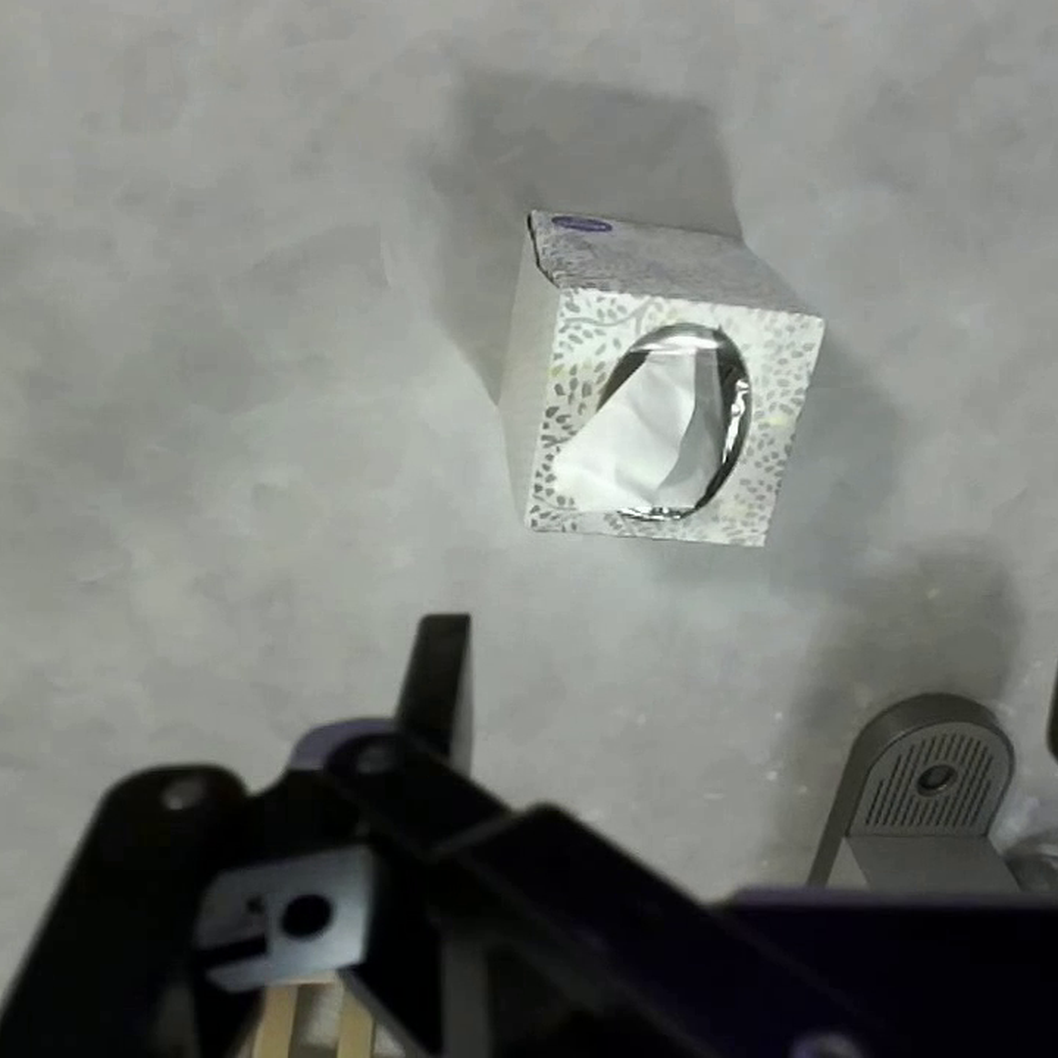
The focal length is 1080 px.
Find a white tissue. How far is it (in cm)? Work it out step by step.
Position in the image: (638, 460)
Opposite edges: (638, 367), (641, 508)
Size in the image = √((641 - 638)² + (508 - 367)²) = 141 px
True size ≈ 5.7 cm
Distance from the camera = focal length · true size / size in the image = 1080 · 5.7 / 141 = 43.7 cm
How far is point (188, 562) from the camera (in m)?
0.607
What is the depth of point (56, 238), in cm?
51.5
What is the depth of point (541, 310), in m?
0.462
